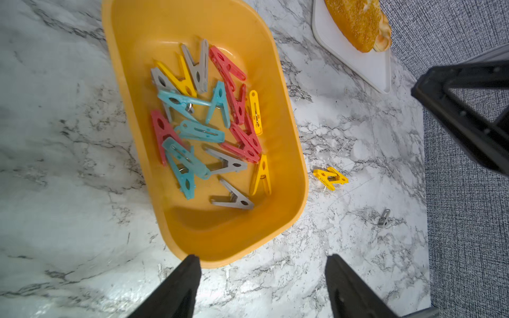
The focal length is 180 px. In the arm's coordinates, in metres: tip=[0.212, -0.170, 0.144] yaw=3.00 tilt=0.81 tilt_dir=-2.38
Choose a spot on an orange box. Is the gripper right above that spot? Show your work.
Orange box: at (220, 234)
Spot straight below the gripper: (196, 222)
Gap right in the image ≈ 0.023 m
Gap up in the image ≈ -0.012 m
Image right, in the arm's axes = (cos(yaw), sin(yaw)) = (cos(3.00), sin(3.00)) = (-0.990, 0.141)
Image up, in the arm's axes = (-sin(yaw), cos(yaw)) = (-0.141, -0.990)
Move = gap right * image right + gap up * image up = 0.023 * (-0.990, 0.141) + (-0.012) * (-0.141, -0.990) = (-0.021, 0.015) m
New position = tip + move = (0.212, -0.170) + (-0.021, 0.015) = (0.191, -0.155) m
Distance to move = sqrt((-0.021)^2 + 0.015^2) = 0.026 m
Lined up (within 0.02 m)? 0.026 >= 0.02, so no
